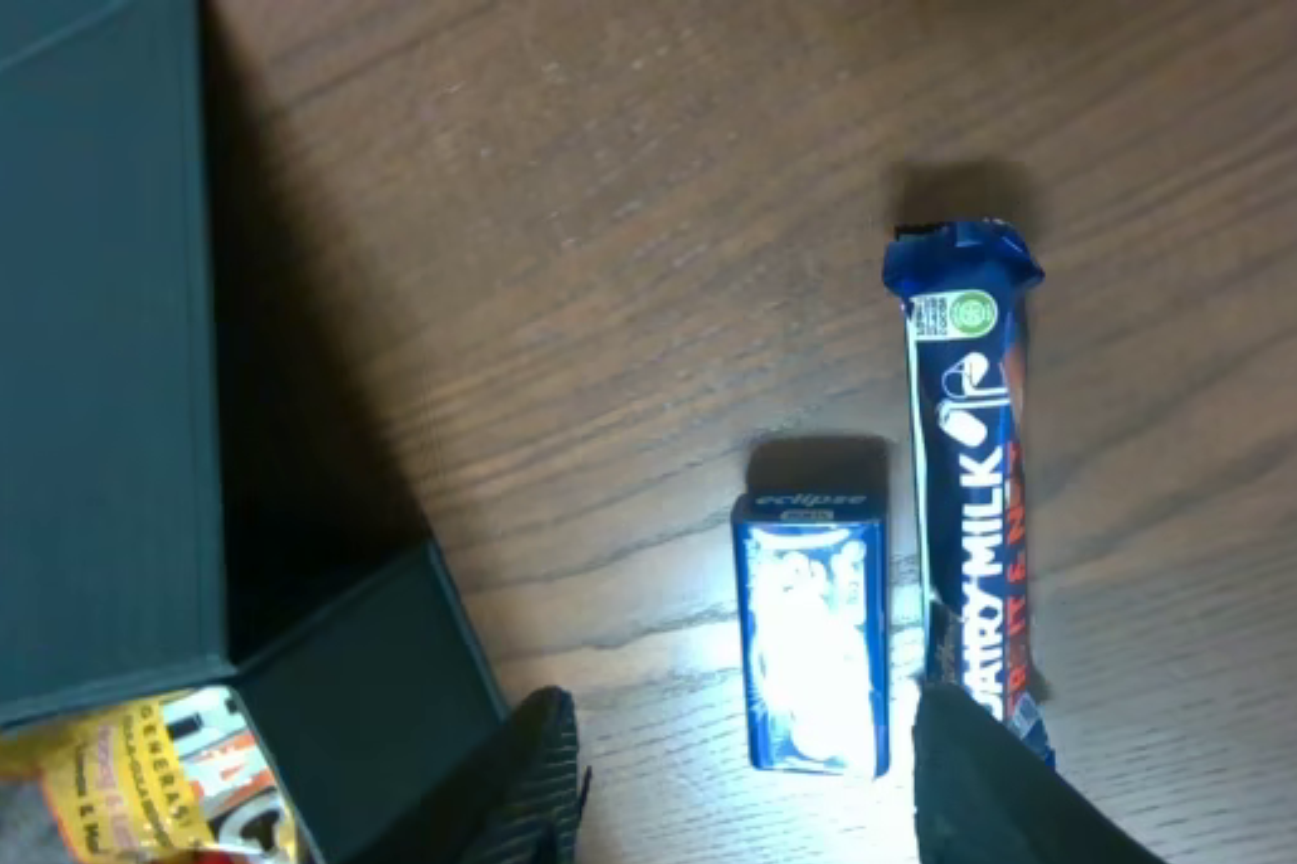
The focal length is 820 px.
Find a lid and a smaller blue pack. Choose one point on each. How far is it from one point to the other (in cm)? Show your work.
Lid: at (79, 502), depth ≈ 19.9 cm
Smaller blue pack: at (807, 537), depth ≈ 20.3 cm
Gap in the image plane ≈ 18.0 cm
Depth gap = 20.3 − 19.9 = 0.4 cm
Total distance = √(gap in the image plane² + depth gap²) = √(18.0² + 0.4²) = 18.0 cm
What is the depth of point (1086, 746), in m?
0.23
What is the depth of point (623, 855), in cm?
27.3
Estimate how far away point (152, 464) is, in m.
0.19
